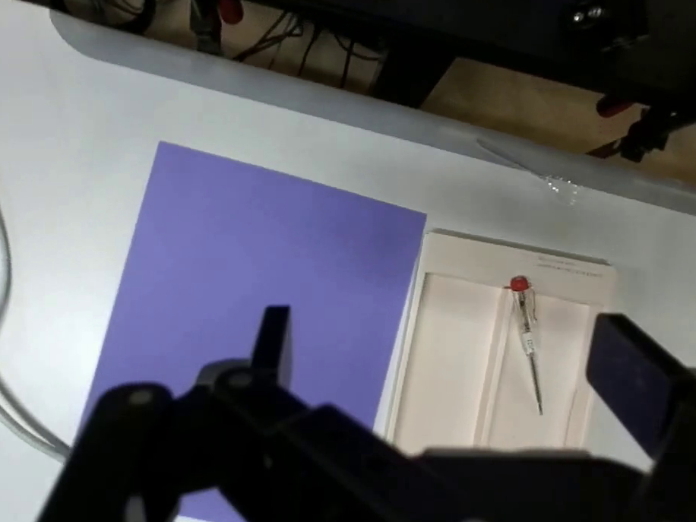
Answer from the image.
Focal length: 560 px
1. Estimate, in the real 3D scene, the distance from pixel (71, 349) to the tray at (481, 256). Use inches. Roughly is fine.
around 15 in
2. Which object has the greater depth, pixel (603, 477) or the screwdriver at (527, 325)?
the screwdriver at (527, 325)
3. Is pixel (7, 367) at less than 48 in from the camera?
yes
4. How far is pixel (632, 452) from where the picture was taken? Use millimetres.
around 539 mm
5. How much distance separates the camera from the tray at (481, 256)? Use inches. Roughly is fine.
around 20 in
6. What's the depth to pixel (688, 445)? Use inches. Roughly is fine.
around 4 in
